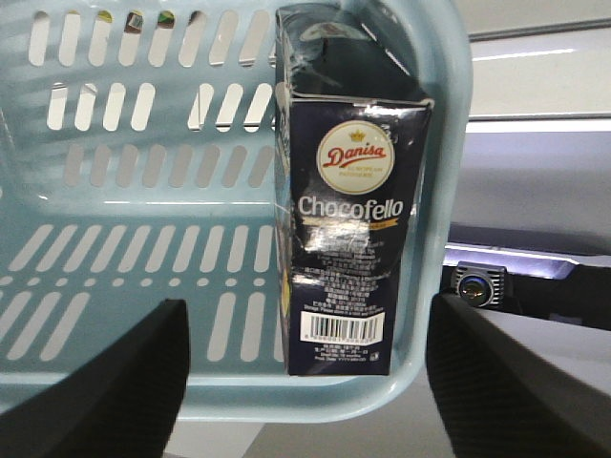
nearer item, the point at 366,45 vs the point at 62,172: point at 366,45
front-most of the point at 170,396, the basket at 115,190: point at 170,396
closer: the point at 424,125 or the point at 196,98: point at 424,125
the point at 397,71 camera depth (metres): 0.161
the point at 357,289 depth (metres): 0.171
